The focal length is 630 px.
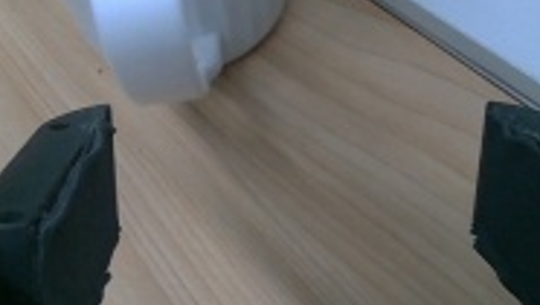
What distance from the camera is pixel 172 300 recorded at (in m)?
0.184

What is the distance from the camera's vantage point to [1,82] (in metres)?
0.228

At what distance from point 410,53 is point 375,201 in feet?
0.193

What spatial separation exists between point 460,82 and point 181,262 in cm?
10.9

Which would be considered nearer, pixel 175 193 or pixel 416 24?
pixel 175 193

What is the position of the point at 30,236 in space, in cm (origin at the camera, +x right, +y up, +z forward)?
(-2.6, -0.9, 6.7)

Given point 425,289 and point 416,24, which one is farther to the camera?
point 416,24

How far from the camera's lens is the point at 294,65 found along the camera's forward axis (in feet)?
0.727

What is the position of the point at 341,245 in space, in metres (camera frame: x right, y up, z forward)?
(0.021, -0.027, 0.188)

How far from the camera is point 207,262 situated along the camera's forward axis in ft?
0.620

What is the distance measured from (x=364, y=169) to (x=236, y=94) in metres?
0.051

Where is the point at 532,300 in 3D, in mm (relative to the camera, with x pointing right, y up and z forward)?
(35, -20, 89)

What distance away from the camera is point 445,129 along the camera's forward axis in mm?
205

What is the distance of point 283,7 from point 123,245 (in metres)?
0.100

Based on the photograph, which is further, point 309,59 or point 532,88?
point 309,59

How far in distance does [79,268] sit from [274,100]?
5.56 inches

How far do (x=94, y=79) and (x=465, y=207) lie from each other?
0.438ft

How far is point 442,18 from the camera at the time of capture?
0.211 m

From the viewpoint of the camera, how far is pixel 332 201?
0.641 ft

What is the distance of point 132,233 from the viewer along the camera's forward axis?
0.640ft

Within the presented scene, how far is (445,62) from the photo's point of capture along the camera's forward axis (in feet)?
0.717
